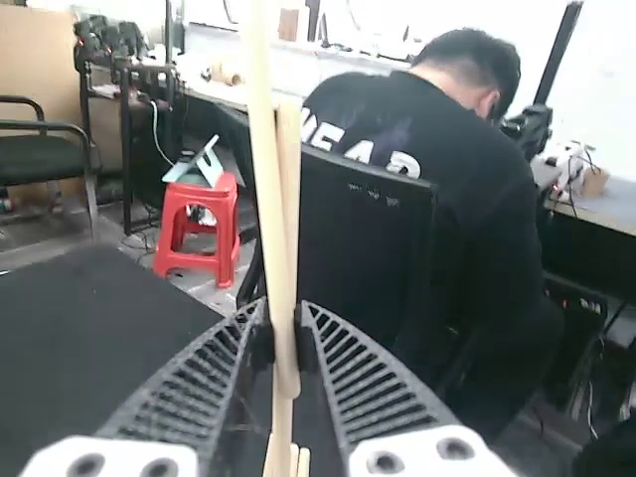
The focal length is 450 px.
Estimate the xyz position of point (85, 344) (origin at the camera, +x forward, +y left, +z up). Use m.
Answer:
(0.456, 0.227, -0.112)

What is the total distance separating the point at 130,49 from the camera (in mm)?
1732

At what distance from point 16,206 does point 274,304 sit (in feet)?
7.10

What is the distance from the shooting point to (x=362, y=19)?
200.4cm

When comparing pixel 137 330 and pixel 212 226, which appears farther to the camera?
pixel 212 226

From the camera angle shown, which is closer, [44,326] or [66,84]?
[44,326]

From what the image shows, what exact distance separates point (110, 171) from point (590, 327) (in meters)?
1.95

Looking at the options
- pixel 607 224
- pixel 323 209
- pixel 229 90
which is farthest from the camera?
pixel 229 90

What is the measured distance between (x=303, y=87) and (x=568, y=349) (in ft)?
4.94

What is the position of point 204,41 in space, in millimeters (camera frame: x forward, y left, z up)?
(2290, 545, 969)

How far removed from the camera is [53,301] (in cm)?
50.6

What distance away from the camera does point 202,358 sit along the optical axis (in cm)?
10.1

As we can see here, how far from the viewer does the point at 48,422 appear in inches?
14.62

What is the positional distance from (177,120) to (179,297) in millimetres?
1529

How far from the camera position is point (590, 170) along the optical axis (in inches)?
48.90

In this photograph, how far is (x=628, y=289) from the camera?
127.4cm

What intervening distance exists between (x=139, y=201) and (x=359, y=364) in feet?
6.96

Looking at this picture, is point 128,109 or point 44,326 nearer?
point 44,326

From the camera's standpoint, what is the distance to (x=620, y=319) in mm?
1341

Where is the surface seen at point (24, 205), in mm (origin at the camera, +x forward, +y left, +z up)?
(1921, 1220, 118)

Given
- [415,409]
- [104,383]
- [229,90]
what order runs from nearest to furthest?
1. [415,409]
2. [104,383]
3. [229,90]

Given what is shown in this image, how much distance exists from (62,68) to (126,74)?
35.8cm

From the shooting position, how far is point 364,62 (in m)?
1.99
